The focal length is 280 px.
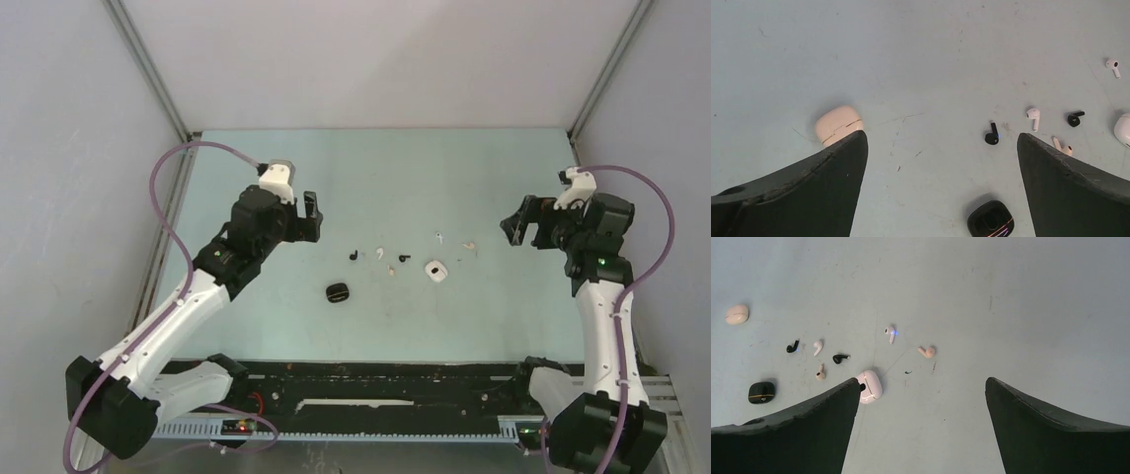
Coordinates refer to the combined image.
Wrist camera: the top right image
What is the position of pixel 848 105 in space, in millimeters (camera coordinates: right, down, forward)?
(-89, -16, 358)

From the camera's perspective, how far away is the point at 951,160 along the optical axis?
1.178ft

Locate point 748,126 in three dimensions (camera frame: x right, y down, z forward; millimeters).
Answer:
(-212, 9, 361)

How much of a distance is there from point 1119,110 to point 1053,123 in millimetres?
110

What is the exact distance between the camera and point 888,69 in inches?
15.12

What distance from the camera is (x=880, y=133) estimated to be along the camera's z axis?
14.31 inches

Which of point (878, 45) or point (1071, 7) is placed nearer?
point (878, 45)

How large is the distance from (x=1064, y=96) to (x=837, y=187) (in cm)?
36.5

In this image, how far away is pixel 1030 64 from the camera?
39.4 cm

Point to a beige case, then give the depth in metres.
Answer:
(838, 125), 0.346 metres

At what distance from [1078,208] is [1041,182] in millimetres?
29

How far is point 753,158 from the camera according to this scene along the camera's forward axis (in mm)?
353

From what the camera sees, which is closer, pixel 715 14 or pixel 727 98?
pixel 727 98

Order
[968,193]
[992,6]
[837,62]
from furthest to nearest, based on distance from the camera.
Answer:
1. [992,6]
2. [837,62]
3. [968,193]

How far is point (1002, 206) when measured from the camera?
0.332 m

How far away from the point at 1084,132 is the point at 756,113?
437 mm

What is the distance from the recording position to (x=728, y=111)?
0.364 metres

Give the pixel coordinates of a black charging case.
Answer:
(990, 223)

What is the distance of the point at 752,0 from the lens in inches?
15.77
